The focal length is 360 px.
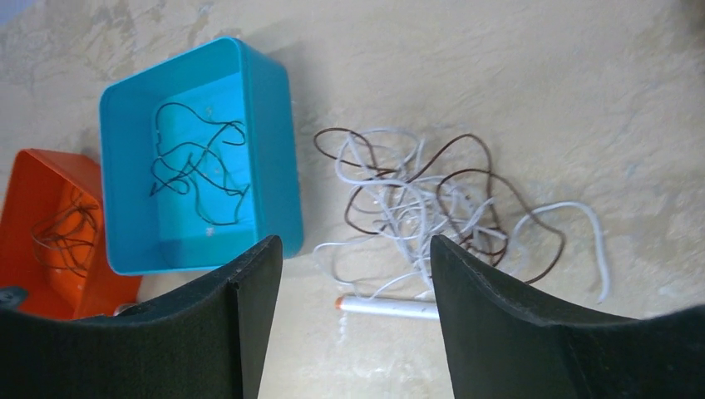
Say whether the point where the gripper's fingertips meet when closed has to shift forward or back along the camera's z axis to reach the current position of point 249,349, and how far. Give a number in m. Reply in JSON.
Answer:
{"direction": "back", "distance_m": 0.044}

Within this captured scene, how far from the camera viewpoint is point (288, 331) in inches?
12.81

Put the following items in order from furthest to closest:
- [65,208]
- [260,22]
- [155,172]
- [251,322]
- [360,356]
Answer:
[65,208] → [155,172] → [260,22] → [360,356] → [251,322]

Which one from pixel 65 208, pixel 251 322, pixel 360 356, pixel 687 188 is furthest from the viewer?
pixel 65 208

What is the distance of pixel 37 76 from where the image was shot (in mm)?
504

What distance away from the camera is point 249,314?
0.105 metres

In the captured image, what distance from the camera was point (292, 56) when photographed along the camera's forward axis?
32.7 centimetres

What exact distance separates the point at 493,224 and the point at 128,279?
38.1 cm

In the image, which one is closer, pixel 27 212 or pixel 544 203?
pixel 544 203

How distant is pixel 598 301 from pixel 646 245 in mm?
45

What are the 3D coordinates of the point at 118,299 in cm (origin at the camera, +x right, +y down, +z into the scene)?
(-26.4, 10.3, 39.2)

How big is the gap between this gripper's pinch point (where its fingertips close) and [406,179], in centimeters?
14.2

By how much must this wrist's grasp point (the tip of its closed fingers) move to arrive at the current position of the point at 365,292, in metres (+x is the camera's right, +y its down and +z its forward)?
(0.007, 0.056, 0.145)

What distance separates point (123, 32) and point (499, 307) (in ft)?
1.718

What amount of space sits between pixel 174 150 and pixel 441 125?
283 millimetres

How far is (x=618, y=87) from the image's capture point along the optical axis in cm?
22.6

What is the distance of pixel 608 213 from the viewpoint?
8.94 inches

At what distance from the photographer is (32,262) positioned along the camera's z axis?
0.474 m

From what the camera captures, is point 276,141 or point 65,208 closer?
point 276,141

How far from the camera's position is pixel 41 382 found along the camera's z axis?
0.134ft

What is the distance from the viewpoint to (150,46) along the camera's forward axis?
0.407 metres

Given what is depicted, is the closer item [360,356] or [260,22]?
[360,356]

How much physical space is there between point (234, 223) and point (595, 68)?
1.035 ft

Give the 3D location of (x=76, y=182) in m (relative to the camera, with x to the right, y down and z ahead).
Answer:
(-0.287, -0.023, 0.363)

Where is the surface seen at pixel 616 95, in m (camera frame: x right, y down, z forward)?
(0.163, -0.070, 0.226)

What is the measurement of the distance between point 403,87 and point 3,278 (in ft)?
1.760

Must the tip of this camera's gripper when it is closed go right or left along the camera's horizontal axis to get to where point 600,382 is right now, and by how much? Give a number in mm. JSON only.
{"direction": "right", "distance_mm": 36}
